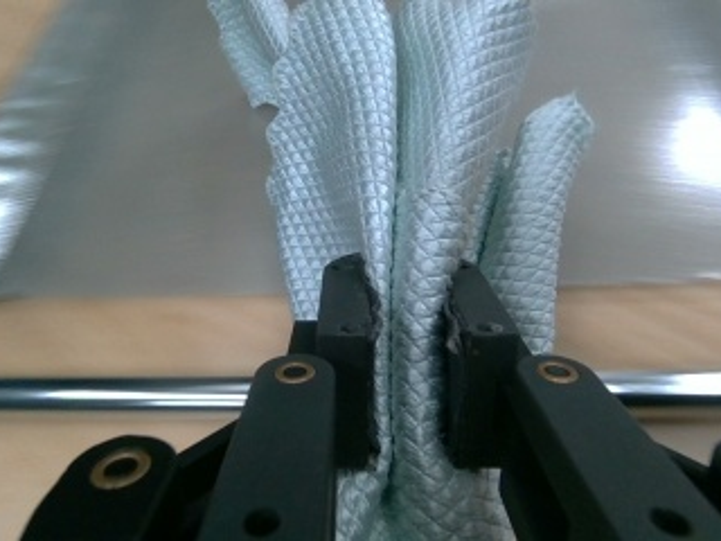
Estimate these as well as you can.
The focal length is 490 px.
- Tell me if the chrome bottom rail located at (50,393) is farther away than the pale green waffle-weave cloth located at (411,158). Write 1 for yes and 0 for no.
- 1
- Tell me if point (690,433) is farther away than point (57,442). Write 1 for yes and 0 for no.
- 0
- Tell me if point (697,377) is farther away than point (280,395). Write 1 for yes and 0 for no.
- 1
- Tell me if point (447,309) is farther away than point (179,346). Write 1 for yes and 0 for no.
- 0
- depth of point (697,95)
Measure in cm. Use a full sentence.
- The distance between the lens and point (697,95) is 15.9 centimetres.
- Can you measure the pale green waffle-weave cloth located at (411,158) to point (690,433)? Measure in cm. Use a full sentence.
- In the real scene, the pale green waffle-weave cloth located at (411,158) and point (690,433) are separated by 7.6 centimetres, point to point.
